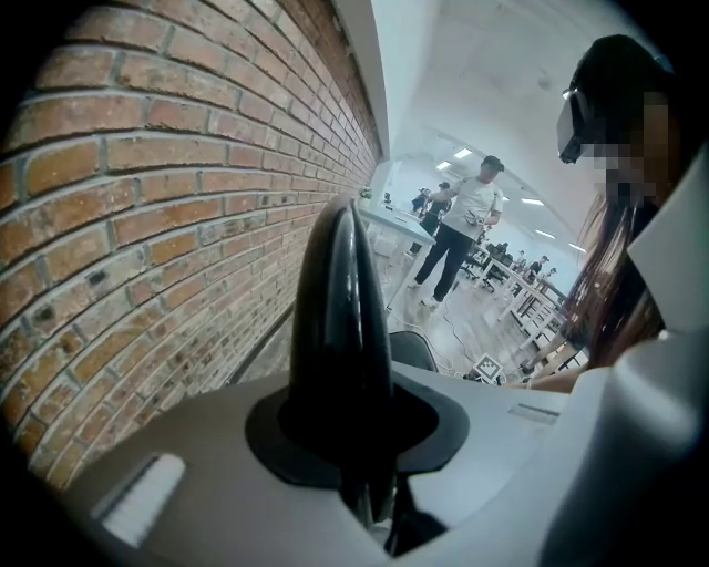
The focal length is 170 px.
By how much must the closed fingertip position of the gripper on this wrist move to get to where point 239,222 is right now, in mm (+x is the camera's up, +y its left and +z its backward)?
(214, 320, -283)

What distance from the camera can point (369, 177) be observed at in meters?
1.883

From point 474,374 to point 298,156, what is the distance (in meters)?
0.857

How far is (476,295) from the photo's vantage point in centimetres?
297.7

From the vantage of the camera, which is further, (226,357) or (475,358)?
(475,358)

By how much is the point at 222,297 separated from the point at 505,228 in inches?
207.50

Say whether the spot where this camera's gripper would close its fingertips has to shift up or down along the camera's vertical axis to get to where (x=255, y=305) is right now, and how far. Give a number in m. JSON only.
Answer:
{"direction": "down", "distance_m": 0.048}

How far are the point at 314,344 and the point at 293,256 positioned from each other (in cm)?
83.3

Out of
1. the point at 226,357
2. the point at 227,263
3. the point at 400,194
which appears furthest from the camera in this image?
the point at 400,194

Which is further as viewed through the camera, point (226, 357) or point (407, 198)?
point (407, 198)

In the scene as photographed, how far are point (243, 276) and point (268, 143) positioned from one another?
409 millimetres

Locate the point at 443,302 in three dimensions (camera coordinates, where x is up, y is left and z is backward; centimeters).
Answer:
(-30.3, -122.7, -215.4)

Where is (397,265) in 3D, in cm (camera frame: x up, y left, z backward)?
(25.7, -68.8, -267.2)

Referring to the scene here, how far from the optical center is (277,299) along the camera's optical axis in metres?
0.849

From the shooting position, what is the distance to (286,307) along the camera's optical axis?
101.5 cm

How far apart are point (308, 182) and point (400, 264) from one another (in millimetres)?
2340

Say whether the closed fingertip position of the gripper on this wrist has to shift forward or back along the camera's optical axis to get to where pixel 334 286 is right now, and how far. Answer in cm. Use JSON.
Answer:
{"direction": "back", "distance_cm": 3.5}

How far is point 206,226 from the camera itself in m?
0.295

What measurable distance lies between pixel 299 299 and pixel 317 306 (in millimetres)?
10

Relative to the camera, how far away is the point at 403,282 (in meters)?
1.453

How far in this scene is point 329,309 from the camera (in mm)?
73

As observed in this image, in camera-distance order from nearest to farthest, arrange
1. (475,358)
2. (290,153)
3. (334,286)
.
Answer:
(334,286) < (290,153) < (475,358)

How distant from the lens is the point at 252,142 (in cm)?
29.6

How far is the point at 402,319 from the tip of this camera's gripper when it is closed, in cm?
155.1

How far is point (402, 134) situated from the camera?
68.22 inches

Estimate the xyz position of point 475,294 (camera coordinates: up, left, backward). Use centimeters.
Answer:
(-26.8, -248.4, -301.7)

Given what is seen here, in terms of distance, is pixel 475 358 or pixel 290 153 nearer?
pixel 290 153
